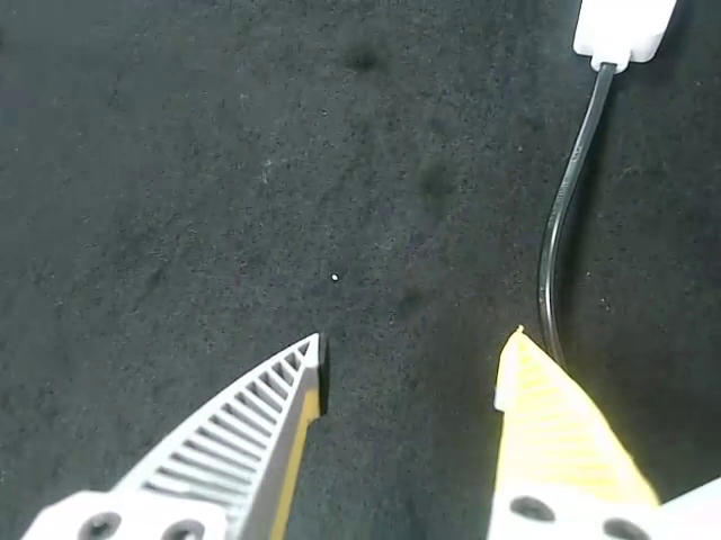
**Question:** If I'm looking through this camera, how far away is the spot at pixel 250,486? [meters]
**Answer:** 0.083m

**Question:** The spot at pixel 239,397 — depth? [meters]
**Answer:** 0.104m

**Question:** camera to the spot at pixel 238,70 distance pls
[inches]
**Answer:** 9.0in

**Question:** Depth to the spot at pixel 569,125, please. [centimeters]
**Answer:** 18.5cm

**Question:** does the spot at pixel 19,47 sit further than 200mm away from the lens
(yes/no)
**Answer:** yes

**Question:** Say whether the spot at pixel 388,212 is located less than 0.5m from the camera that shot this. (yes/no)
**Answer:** yes

